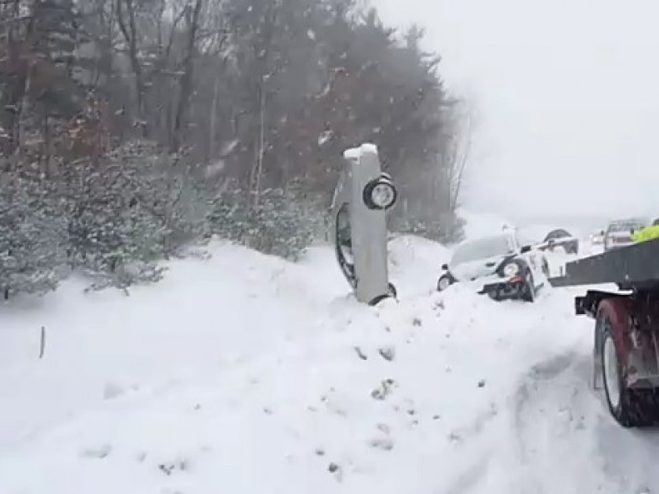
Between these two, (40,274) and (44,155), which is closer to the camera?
(40,274)

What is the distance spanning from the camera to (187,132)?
25.6 meters

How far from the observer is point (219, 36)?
26882 mm

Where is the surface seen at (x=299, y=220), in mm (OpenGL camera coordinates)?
(-727, 648, -20265)

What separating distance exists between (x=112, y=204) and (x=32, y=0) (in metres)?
10.6

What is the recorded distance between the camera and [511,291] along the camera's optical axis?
48.6ft

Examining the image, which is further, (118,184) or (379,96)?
(379,96)

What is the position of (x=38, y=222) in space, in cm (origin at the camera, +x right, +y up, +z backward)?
(-351, 30, -1017)

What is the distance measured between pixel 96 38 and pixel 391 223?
13370mm

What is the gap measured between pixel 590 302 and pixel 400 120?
25.1m

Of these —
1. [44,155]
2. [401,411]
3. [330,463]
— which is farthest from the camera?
[44,155]

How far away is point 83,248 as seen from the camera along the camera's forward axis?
461 inches

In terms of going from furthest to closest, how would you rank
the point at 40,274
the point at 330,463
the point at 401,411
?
the point at 40,274 → the point at 401,411 → the point at 330,463

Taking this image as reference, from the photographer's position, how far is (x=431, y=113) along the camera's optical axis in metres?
36.4

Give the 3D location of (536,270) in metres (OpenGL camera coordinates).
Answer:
(3.88, -0.44, -15.52)

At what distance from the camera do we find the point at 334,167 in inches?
1037

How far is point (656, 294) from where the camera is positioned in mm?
5701

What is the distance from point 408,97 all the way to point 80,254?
2268 centimetres

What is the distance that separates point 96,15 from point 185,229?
11.5 meters

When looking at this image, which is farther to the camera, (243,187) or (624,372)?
(243,187)

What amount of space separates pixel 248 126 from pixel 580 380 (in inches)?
806

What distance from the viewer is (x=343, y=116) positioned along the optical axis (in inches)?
1093

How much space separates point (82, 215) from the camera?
39.0ft
